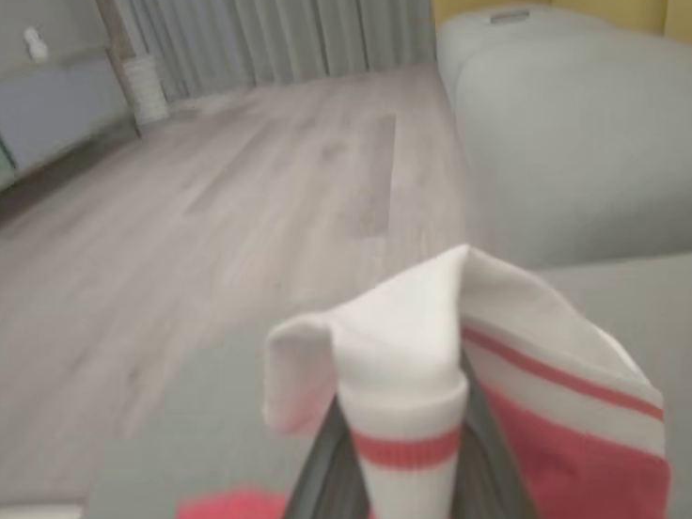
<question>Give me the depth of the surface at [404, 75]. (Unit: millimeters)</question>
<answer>3053</answer>
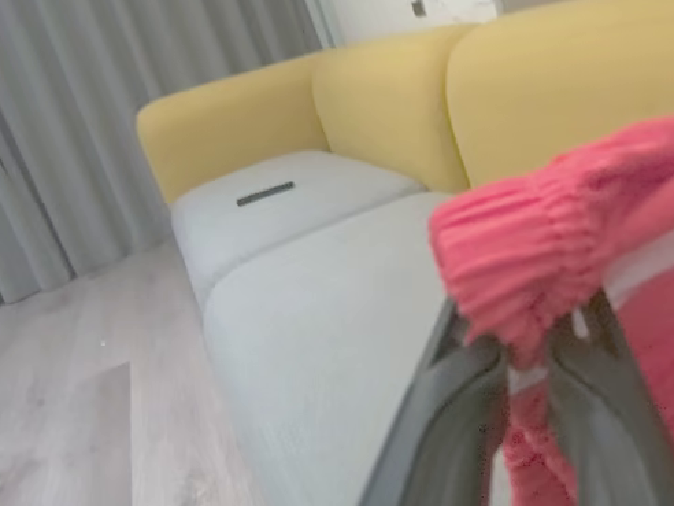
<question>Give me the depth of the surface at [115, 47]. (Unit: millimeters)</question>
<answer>3309</answer>
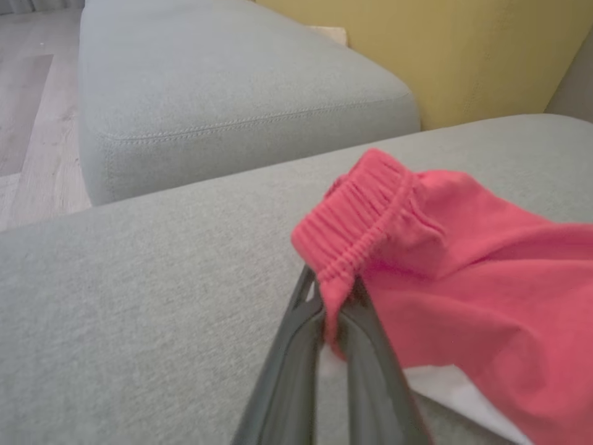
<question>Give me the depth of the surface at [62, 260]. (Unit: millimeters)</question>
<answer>189</answer>
